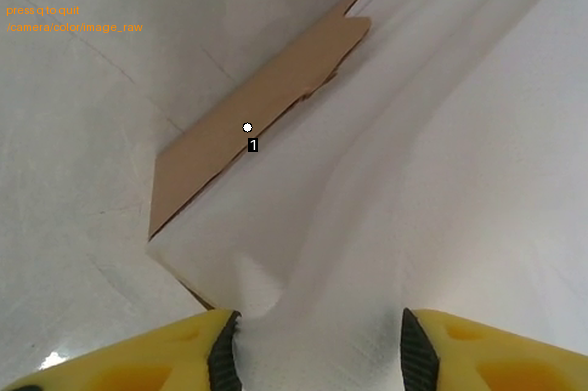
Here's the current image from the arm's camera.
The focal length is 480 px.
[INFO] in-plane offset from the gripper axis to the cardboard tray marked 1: Left by 2 cm, up by 3 cm.
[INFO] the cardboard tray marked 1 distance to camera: 10 cm.
